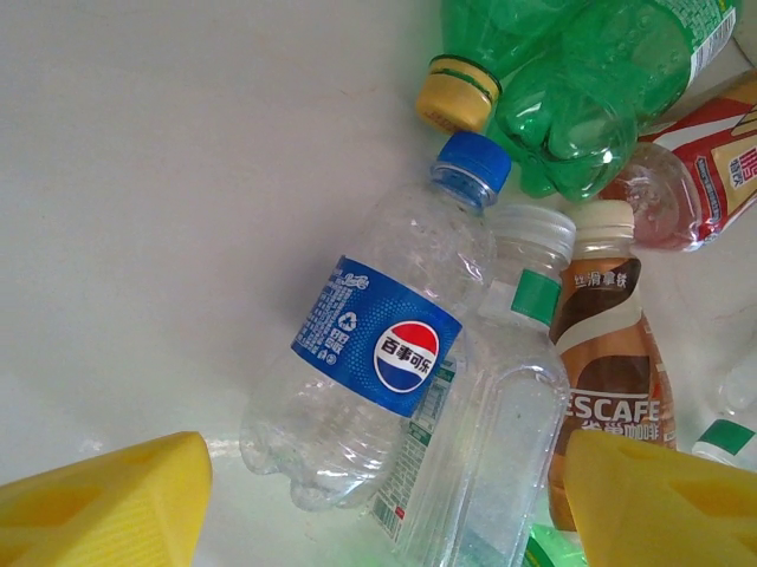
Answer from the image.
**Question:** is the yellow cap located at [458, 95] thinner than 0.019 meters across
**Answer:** No

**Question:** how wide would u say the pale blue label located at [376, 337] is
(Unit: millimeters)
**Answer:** Probably around 51 millimeters.

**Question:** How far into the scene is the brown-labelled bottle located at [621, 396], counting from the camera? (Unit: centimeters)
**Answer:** About 20.3 centimeters.

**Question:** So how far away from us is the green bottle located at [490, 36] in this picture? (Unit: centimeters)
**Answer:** About 18.1 centimeters from the camera.

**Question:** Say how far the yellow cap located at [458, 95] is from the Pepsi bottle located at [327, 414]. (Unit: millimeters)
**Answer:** Around 131 millimeters.

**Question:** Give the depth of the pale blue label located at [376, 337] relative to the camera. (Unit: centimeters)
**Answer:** 16.3 centimeters or so.

